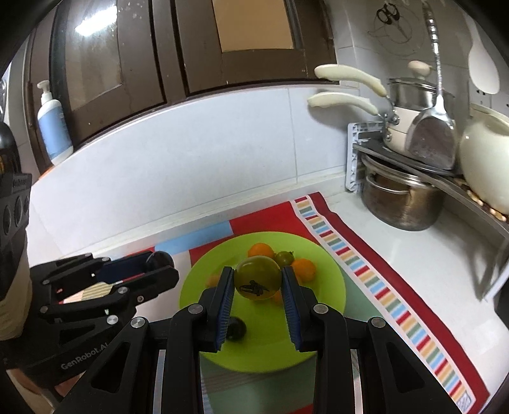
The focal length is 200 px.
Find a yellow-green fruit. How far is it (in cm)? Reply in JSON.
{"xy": [257, 275], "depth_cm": 11.1}
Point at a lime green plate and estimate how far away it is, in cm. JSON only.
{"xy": [266, 350], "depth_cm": 18.0}
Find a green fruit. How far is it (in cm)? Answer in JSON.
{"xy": [283, 259], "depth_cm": 26.5}
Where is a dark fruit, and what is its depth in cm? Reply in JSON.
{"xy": [235, 331], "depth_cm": 18.9}
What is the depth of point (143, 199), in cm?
31.3
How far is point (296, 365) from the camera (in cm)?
16.7
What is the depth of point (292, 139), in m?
0.350
